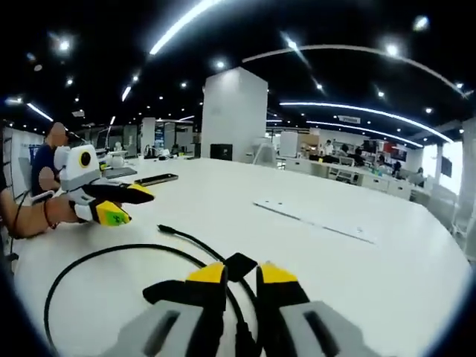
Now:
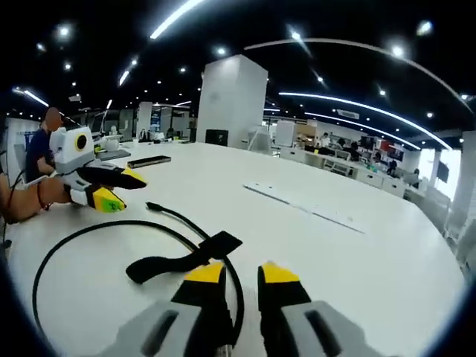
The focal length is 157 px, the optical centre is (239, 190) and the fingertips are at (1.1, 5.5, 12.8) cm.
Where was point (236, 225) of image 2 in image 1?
[250, 247]
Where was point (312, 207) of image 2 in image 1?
[322, 221]
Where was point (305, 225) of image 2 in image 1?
[315, 240]
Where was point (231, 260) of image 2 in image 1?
[247, 281]
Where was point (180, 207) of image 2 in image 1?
[193, 230]
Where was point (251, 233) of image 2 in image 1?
[265, 252]
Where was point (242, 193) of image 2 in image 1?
[251, 211]
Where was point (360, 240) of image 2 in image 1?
[369, 250]
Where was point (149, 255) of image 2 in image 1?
[165, 279]
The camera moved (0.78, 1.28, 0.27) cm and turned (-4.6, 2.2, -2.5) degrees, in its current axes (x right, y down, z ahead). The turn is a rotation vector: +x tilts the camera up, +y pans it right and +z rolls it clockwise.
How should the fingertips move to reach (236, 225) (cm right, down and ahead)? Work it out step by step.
Match in image 1: (250, 247)
Lens distortion: small
Without the rotation = (250, 247) rotated by (4.6, -2.2, 2.5) degrees = (242, 233)
Shift in y = 233 − 225 = 8 px, too small to triangulate
Depth ≈ 22.4 cm
Right of the camera = (x − centre x) × depth / focal length = (236 − 239) × 22.4 / 157 = -0.4 cm
Down from the camera = (y − centre y) × depth / focal length = (225 − 190) × 22.4 / 157 = 5.0 cm
Offset = (right, down, depth) − fingertips = (-0.4, 5.0, 22.4) − (1.1, 5.5, 12.8) = (-1.5, -0.5, 9.6) cm
Would closing now pinch that exact spot? no
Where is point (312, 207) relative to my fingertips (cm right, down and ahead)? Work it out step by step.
Match in image 1: (322, 221)
Lens distortion: too large to triangulate
Depth ≈ 30.8 cm
Right of the camera ≈ 15.4 cm
Down from the camera ≈ 3.6 cm
Offset = (right, down, depth) − fingertips = (15.4, 3.6, 30.8) − (1.1, 5.5, 12.8) = (14.3, -1.9, 18.0) cm
Would closing now pinch that exact spot? no
